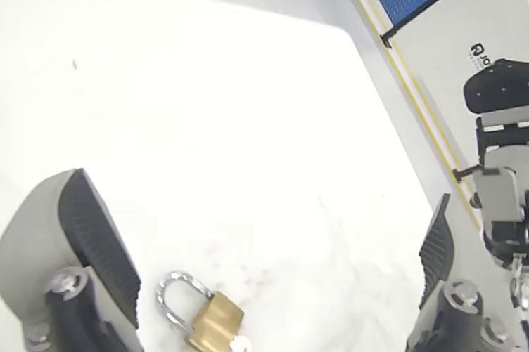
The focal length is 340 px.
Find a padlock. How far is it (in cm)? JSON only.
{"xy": [213, 333], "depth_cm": 26.1}
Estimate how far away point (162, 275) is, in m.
0.258
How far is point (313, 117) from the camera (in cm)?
49.0
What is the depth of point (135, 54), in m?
0.311
